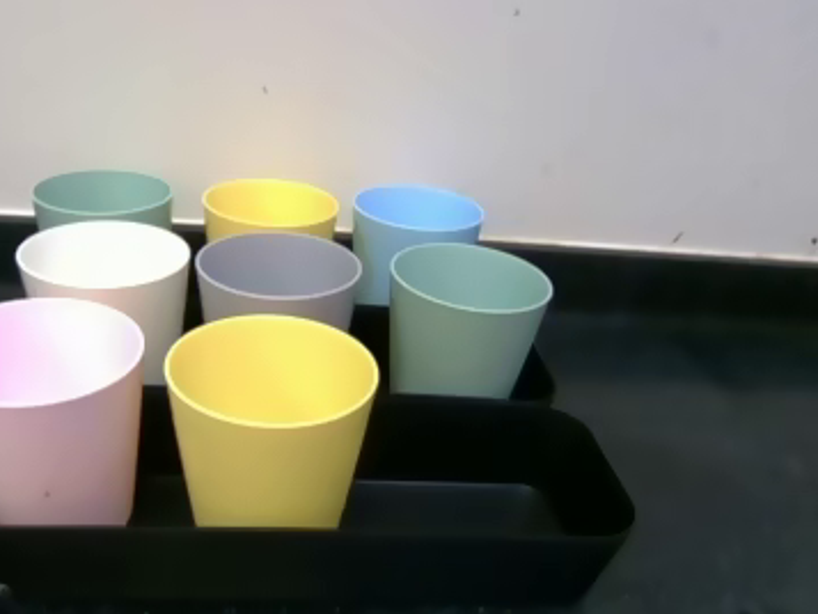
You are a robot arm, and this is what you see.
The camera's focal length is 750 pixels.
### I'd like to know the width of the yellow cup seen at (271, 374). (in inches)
2.6 in

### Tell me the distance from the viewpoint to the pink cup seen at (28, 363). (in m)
0.277 m

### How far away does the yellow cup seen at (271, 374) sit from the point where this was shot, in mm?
295 mm

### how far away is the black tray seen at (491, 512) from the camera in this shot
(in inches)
13.1 in

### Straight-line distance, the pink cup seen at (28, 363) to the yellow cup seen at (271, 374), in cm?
9.1 cm

